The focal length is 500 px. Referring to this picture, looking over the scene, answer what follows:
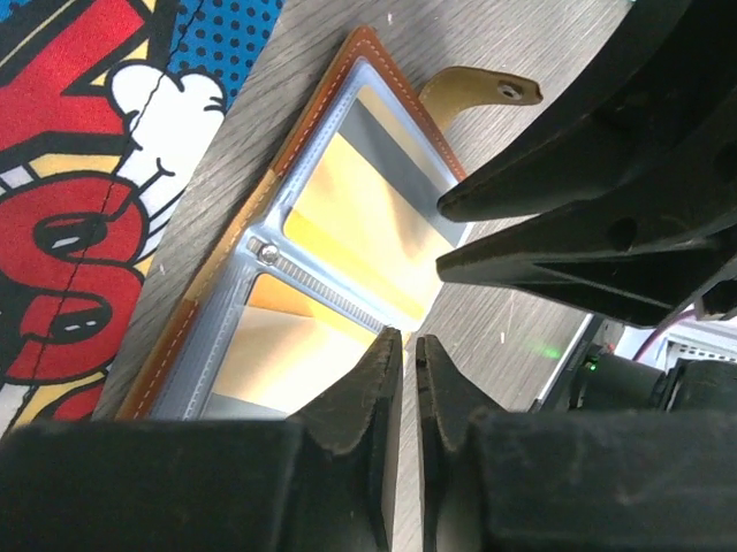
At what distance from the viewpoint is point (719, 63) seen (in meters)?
0.114

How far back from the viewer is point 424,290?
205 mm

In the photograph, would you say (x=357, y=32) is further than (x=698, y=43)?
Yes

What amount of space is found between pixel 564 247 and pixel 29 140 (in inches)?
4.99

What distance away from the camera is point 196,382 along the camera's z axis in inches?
5.40

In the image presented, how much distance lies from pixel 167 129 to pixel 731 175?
12.1 centimetres

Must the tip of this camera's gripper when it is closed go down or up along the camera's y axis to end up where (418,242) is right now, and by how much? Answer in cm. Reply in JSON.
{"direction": "up", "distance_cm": 3.2}

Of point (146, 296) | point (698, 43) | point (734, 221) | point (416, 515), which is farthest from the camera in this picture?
point (416, 515)

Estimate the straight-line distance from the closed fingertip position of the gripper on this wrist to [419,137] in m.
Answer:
0.077

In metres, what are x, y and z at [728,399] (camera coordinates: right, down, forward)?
(0.250, 0.086, 0.320)

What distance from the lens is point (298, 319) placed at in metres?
0.157

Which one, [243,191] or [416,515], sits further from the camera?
[416,515]

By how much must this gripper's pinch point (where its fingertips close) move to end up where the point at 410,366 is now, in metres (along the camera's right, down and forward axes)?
(0.009, 0.024, 0.084)

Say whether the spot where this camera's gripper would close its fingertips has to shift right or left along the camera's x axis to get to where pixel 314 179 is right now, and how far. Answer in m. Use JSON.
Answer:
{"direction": "left", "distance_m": 0.027}

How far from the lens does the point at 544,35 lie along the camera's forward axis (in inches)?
9.85

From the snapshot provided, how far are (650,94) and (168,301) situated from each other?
0.140 m

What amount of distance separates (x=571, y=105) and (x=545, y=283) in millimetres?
63

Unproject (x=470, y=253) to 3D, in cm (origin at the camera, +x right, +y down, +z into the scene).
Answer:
(3.5, -0.8, 16.7)

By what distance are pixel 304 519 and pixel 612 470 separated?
0.080 ft

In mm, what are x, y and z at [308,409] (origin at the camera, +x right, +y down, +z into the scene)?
(-10, 23, 87)

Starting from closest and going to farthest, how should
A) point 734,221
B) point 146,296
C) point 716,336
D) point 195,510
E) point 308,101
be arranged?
point 195,510 → point 734,221 → point 146,296 → point 308,101 → point 716,336

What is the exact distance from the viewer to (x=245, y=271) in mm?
143

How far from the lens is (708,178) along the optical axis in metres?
0.092

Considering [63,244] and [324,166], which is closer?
[63,244]

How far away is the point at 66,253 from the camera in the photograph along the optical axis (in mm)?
116

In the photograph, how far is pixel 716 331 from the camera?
59.7 cm

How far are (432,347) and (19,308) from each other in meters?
0.091
